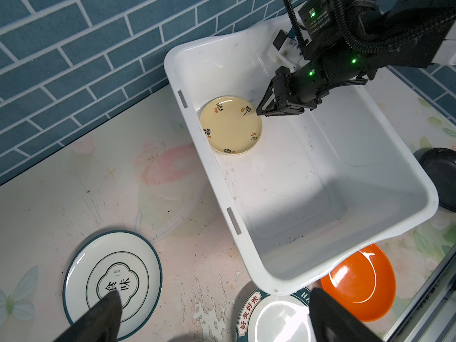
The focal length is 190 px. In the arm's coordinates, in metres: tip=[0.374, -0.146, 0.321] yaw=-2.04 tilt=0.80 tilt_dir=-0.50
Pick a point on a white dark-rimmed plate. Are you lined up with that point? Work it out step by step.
White dark-rimmed plate: at (116, 264)
Where the gripper would land if lowered vertically: (205, 268)
Gap right in the picture ≈ -0.177 m
Gap up in the picture ≈ 0.009 m
Picture right, in the arm's axes = (cos(yaw), sin(yaw)) = (cos(-2.04), sin(-2.04)) = (-0.452, -0.892)
Picture up, in the arm's axes = (-sin(yaw), cos(yaw)) = (0.892, -0.452)
Move = gap right · picture right + gap up · picture up = -0.177 · (-0.452, -0.892) + 0.009 · (0.892, -0.452) = (0.088, 0.154) m
New position = tip + move = (0.374, -0.146) + (0.088, 0.154) = (0.462, 0.008) m
Distance to move = √(0.088² + 0.154²) = 0.177 m
Lined up (within 0.02 m)? 0.177 ≥ 0.02, so no
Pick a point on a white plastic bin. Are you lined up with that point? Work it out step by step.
White plastic bin: at (330, 188)
Where the gripper would land if lowered vertically: (205, 268)
Gap right in the picture ≈ 0.284 m
Gap up in the picture ≈ 0.158 m
Picture right, in the arm's axes = (cos(yaw), sin(yaw)) = (cos(-2.04), sin(-2.04)) = (-0.452, -0.892)
Picture up, in the arm's axes = (-sin(yaw), cos(yaw)) = (0.892, -0.452)
Move = gap right · picture right + gap up · picture up = 0.284 · (-0.452, -0.892) + 0.158 · (0.892, -0.452) = (0.013, -0.325) m
New position = tip + move = (0.374, -0.146) + (0.013, -0.325) = (0.387, -0.471) m
Distance to move = √(0.013² + (-0.325)²) = 0.325 m
Lined up (within 0.02 m)? 0.325 ≥ 0.02, so no
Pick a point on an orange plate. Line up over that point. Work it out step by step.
Orange plate: at (361, 283)
Where the gripper would land if lowered vertically: (205, 268)
Gap right in the picture ≈ 0.318 m
Gap up in the picture ≈ -0.027 m
Picture right, in the arm's axes = (cos(yaw), sin(yaw)) = (cos(-2.04), sin(-2.04)) = (-0.452, -0.892)
Picture up, in the arm's axes = (-sin(yaw), cos(yaw)) = (0.892, -0.452)
Move = gap right · picture right + gap up · picture up = 0.318 · (-0.452, -0.892) + (-0.027) · (0.892, -0.452) = (-0.168, -0.271) m
New position = tip + move = (0.374, -0.146) + (-0.168, -0.271) = (0.206, -0.417) m
Distance to move = √((-0.168)² + (-0.271)²) = 0.319 m
Already lined up (within 0.02 m)? 0.319 ≥ 0.02, so no
